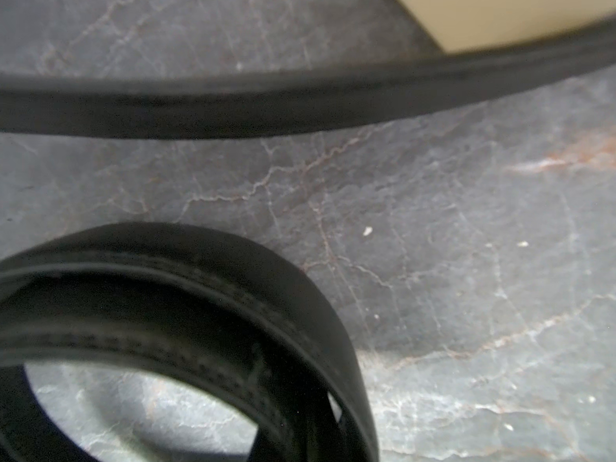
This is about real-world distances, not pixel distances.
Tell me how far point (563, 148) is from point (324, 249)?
67mm

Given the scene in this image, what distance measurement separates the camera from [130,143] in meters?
0.089

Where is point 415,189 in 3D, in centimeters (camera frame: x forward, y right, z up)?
(7.9, 3.1, 1.1)

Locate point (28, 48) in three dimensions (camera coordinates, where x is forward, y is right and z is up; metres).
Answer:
(0.089, -0.099, 0.060)

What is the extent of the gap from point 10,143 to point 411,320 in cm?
16.1

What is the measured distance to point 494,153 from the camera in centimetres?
7.1

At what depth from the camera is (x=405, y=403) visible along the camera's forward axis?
0.116 metres

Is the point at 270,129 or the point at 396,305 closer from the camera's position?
the point at 270,129

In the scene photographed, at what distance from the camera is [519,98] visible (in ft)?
0.216

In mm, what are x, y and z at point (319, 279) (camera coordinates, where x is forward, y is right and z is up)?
(102, 4, -17)

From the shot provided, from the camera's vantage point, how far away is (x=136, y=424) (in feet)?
0.416

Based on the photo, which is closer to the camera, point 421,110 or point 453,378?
point 421,110

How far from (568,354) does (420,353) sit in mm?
41

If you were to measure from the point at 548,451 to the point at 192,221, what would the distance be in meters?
0.152

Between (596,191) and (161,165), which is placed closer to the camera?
(596,191)

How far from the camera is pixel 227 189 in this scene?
0.093 meters

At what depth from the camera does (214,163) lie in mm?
90

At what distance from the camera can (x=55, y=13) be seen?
85mm

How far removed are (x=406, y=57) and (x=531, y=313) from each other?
0.077 m

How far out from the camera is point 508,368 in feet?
0.301

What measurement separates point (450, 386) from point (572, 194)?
7.5 cm
